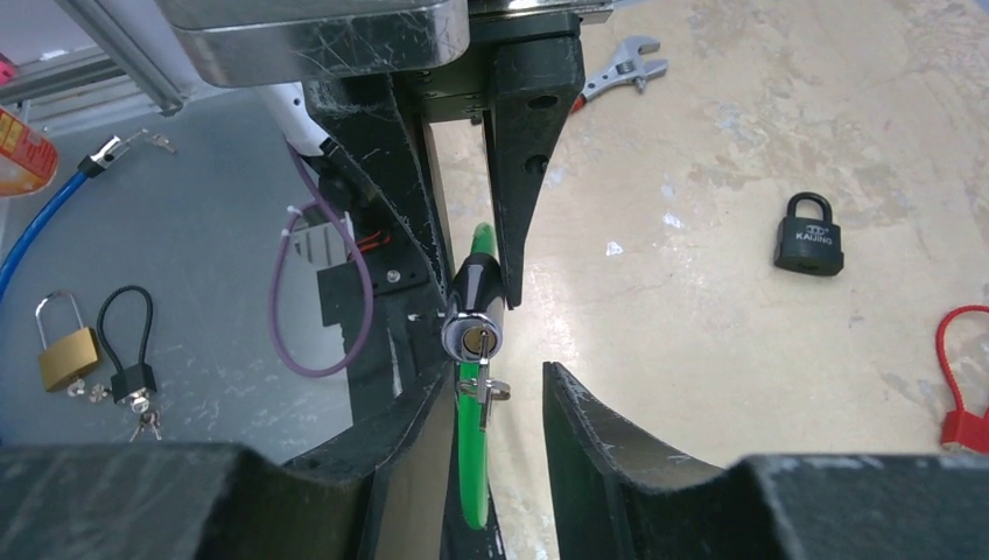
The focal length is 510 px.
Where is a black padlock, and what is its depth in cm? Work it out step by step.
Pixel: (808, 238)
Opposite edges: (778, 229), (840, 237)
Size in pixels = sqrt((840 - 778)^2 + (237 - 229)^2) = 63 px
Real size: about 5.6 cm
Distance = focal length * real size / size in pixels = 510 * 5.6 / 63 = 45.3 cm
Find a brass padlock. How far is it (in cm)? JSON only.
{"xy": [70, 358], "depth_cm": 51.6}
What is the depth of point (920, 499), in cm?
3.1
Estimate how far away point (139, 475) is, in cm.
3.2
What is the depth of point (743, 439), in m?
0.44
